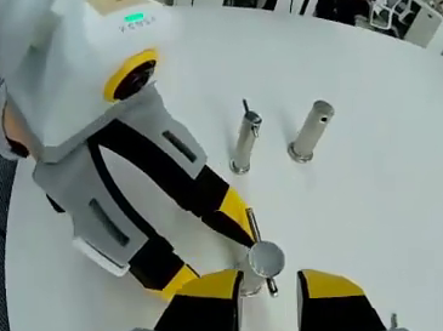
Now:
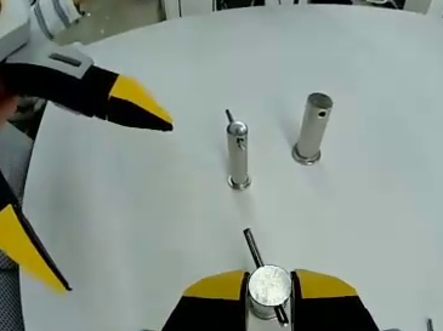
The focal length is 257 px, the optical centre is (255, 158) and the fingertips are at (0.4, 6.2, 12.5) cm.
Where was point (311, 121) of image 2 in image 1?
[313, 124]
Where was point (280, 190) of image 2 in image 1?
[275, 180]
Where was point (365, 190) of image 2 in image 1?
[349, 193]
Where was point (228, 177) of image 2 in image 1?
[231, 160]
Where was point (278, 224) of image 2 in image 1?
[271, 209]
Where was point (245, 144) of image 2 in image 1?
[257, 133]
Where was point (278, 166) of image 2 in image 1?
[275, 159]
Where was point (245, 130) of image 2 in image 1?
[259, 120]
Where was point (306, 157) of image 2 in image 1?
[300, 155]
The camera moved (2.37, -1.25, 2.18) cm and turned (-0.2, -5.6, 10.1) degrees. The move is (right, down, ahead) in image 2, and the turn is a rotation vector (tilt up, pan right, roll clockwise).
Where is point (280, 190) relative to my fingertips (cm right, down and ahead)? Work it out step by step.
Match in image 1: (275, 180)
Lens distortion: small
Without the rotation = (275, 180) rotated by (0.2, 5.6, -10.1) degrees = (304, 173)
Parallax in x = 304 - 280 = 24 px
Pixels from centre = 304 - 255 = 49 px
Depth = (focal length * move right - pixels from centre * move ahead) / parallax = (257 * 2.37 - 49 * 2.18) / 24 = (609.09 - 106.82) / 24 = 502.27 / 24 = 20.9 cm
Right of the camera = (x - centre x) * depth / focal length = (280 - 255) * 20.9 / 257 = 2.0 cm
Down from the camera = (y - centre y) * depth / focal length = (190 - 158) * 20.9 / 257 = 2.6 cm
Offset = (right, down, depth) - fingertips = (2.0, 2.6, 20.9) - (0.4, 6.2, 12.5) = (1.6, -3.6, 8.4) cm
Between the fingers? no
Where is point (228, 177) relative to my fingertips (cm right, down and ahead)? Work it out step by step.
Match in image 1: (231, 160)
Lens distortion: small
Without the rotation = (231, 160) rotated by (0.2, 5.6, -10.1) degrees = (257, 161)
Parallax in x = 257 - 228 = 29 px
Pixels from centre = 257 - 255 = 2 px
Depth = (focal length * move right - pixels from centre * move ahead) / parallax = (257 * 2.37 - 2 * 2.18) / 29 = (609.09 - 4.36) / 29 = 604.73 / 29 = 20.9 cm
Right of the camera = (x - centre x) * depth / focal length = (228 - 255) * 20.9 / 257 = -2.2 cm
Down from the camera = (y - centre y) * depth / focal length = (177 - 158) * 20.9 / 257 = 1.5 cm
Offset = (right, down, depth) - fingertips = (-2.2, 1.5, 20.9) - (0.4, 6.2, 12.5) = (-2.6, -4.7, 8.4) cm
Between the fingers? no
